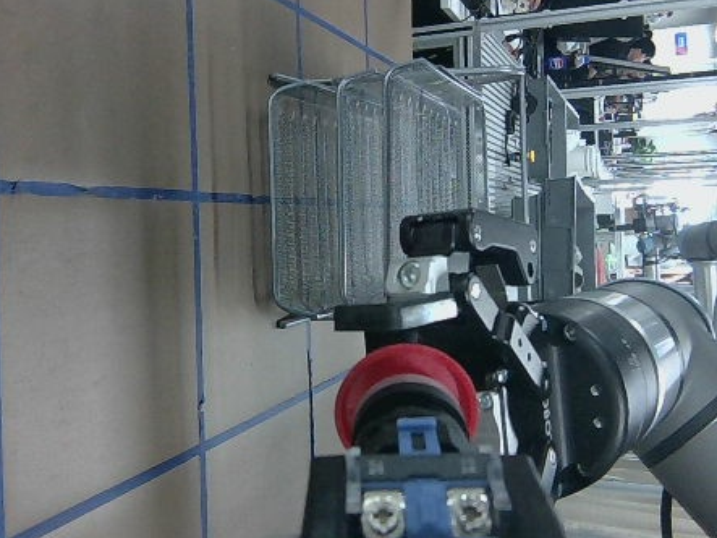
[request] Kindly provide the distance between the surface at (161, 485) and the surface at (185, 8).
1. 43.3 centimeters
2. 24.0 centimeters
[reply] 1.
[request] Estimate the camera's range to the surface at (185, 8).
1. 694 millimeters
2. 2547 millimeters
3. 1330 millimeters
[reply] 1.
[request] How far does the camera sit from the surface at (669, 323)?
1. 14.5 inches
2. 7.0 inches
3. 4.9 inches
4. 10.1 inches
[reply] 1.
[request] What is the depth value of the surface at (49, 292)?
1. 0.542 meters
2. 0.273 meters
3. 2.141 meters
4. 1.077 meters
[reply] 1.
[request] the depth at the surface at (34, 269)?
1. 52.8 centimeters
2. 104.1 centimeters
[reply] 1.
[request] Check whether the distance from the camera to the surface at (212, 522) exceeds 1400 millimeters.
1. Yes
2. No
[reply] 2.
